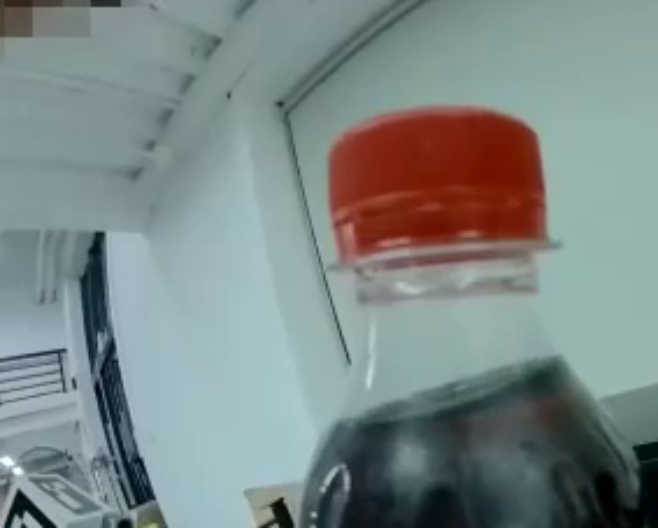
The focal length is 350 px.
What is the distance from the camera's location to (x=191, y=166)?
6.605ft

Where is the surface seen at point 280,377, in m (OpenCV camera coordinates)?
(-0.189, 0.393, 1.285)

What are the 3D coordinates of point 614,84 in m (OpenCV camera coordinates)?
(0.687, -0.557, 0.755)

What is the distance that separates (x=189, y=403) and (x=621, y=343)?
6.647ft

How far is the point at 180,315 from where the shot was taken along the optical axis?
78.13 inches

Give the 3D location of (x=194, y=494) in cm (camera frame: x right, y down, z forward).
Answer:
(-93.2, 128.6, 196.3)

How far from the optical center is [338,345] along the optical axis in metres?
1.367

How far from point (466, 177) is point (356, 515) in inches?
3.01

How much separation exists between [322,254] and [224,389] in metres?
0.735

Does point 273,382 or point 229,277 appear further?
point 229,277

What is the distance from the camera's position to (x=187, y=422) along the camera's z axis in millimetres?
1946

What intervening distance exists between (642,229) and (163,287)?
2.299m

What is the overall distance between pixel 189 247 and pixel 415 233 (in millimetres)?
1992

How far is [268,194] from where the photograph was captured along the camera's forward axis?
5.035 feet

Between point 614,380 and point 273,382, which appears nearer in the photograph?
point 614,380

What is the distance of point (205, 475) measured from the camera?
1808mm

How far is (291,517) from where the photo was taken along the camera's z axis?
43.94 inches

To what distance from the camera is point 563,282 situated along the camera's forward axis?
0.779 meters

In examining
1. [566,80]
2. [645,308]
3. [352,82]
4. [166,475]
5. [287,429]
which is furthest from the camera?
[166,475]

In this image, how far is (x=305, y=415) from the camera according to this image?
3.840 ft

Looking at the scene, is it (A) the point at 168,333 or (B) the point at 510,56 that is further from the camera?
(A) the point at 168,333

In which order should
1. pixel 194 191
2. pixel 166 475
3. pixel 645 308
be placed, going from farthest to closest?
pixel 166 475 → pixel 194 191 → pixel 645 308

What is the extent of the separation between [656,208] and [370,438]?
3.130 ft
